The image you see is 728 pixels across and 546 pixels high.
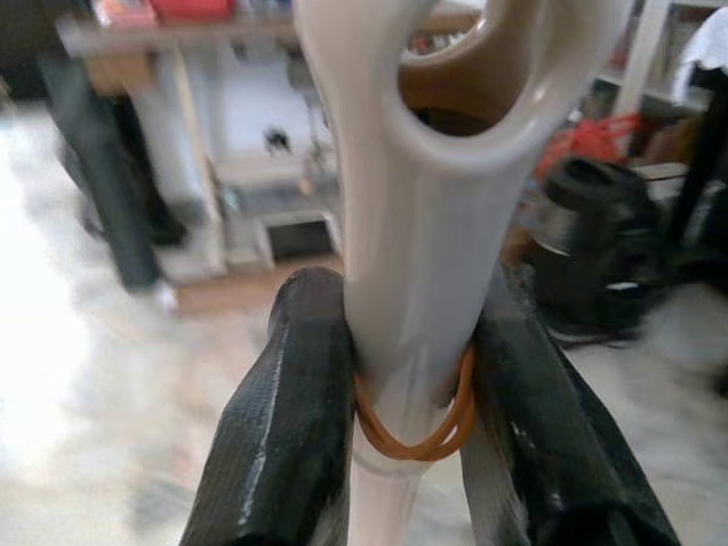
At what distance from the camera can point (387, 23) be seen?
64 millimetres

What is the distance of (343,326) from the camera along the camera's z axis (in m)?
0.077

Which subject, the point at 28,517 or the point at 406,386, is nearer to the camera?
the point at 406,386

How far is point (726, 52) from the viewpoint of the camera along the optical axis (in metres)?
1.011

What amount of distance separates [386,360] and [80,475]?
3.767ft

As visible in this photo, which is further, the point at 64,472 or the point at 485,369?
the point at 64,472

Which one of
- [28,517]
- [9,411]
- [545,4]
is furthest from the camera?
[9,411]

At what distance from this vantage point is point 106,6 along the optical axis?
3.608 ft

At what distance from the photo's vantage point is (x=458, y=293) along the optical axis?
2.61 inches

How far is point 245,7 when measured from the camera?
47.04 inches

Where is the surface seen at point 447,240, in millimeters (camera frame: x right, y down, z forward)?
(10, -4, 61)

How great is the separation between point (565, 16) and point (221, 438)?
2.84 inches

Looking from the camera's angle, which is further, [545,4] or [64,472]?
[64,472]

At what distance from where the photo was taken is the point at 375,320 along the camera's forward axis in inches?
2.80

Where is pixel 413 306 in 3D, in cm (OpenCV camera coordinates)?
(0.7, 0.4, 6.7)

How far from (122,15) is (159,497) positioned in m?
1.005

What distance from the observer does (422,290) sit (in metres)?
0.065

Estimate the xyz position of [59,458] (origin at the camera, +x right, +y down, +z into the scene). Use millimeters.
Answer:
(-619, 376, 1026)

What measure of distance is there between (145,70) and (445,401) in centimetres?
121.9

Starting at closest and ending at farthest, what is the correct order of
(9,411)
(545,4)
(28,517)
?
(545,4)
(28,517)
(9,411)

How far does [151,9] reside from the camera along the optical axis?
1.091 meters
